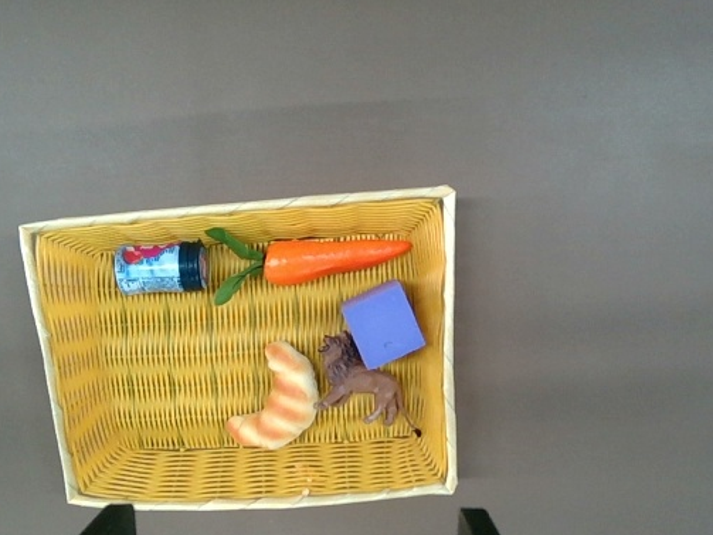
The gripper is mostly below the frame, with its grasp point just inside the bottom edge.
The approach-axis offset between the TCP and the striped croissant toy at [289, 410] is 37.1 cm.
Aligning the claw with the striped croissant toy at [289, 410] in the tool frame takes 3.4 cm to the left and 7.3 cm down.
